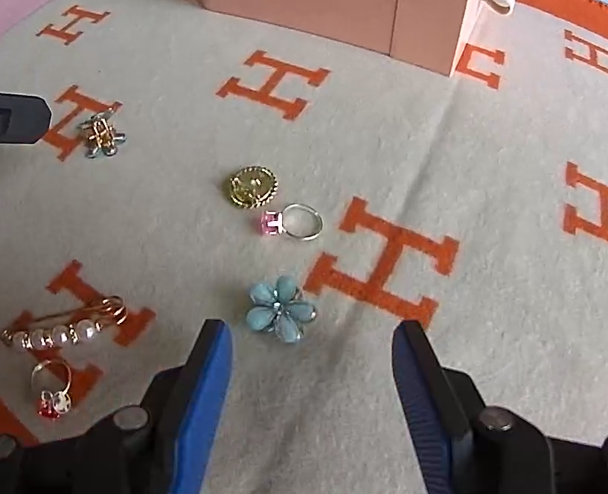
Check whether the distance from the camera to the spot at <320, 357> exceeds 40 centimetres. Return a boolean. false
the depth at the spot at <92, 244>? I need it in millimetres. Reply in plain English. Relative to the camera, the spot at <92, 244> sits at a depth of 166 millimetres.
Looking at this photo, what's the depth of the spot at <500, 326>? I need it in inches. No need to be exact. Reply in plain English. The spot at <500, 326> lies at roughly 6 inches from the camera.
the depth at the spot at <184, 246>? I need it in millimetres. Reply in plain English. The camera sees the spot at <184, 246> at a depth of 165 millimetres.
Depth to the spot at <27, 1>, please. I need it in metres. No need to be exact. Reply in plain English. From where the picture was taken, the spot at <27, 1> is about 0.55 metres away.
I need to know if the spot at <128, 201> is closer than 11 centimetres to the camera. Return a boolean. false
